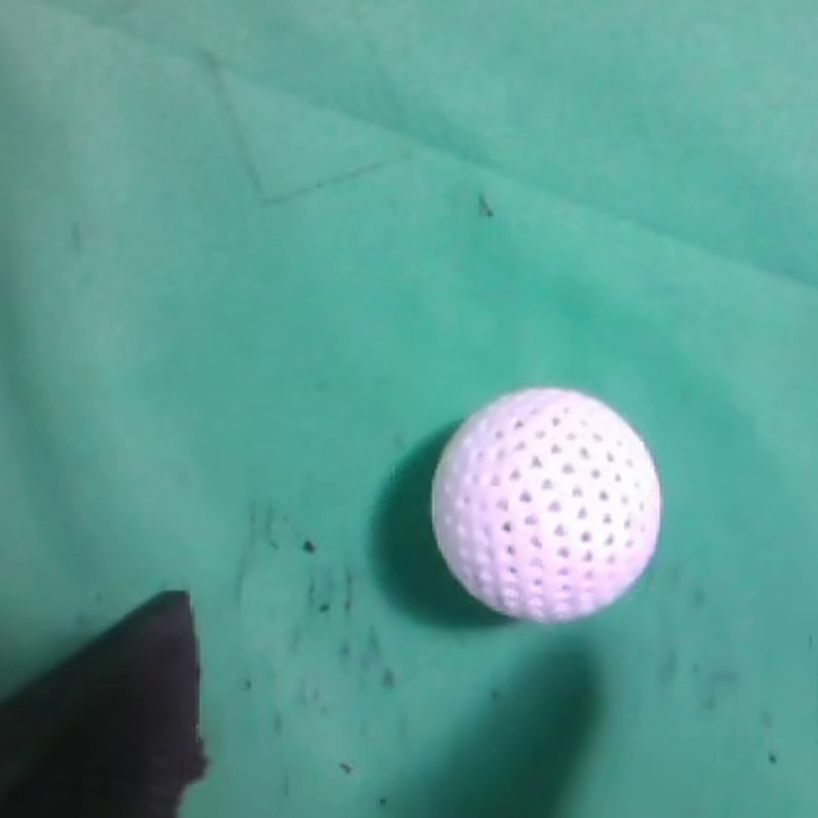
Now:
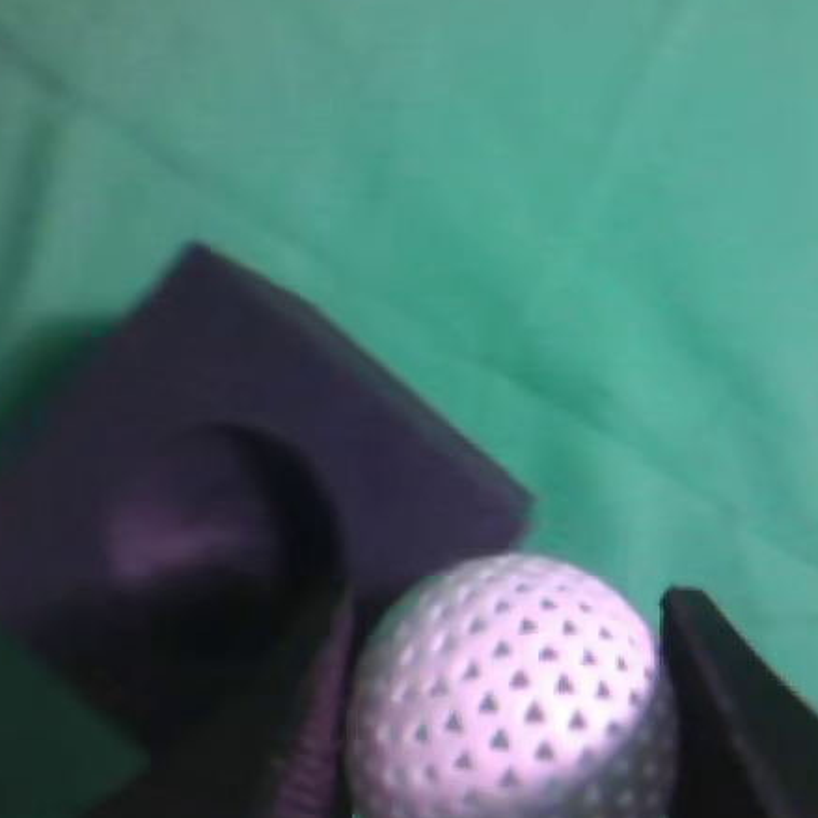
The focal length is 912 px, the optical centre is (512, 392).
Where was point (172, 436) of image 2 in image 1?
out of view
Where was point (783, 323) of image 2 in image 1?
out of view
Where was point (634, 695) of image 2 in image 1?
moved
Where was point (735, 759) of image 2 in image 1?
on the gripper
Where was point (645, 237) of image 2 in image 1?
out of view
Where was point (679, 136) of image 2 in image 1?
out of view
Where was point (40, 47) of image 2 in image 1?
out of view
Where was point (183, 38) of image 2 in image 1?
out of view
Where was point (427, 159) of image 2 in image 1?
out of view
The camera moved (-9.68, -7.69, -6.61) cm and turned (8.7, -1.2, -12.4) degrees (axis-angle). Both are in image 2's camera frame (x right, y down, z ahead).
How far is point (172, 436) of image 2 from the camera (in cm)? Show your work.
In image 1: out of view, so can't triangulate
Estimated depth ≈ 17.1 cm
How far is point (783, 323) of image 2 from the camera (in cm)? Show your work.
In image 1: out of view, so can't triangulate
Estimated depth ≈ 25.2 cm
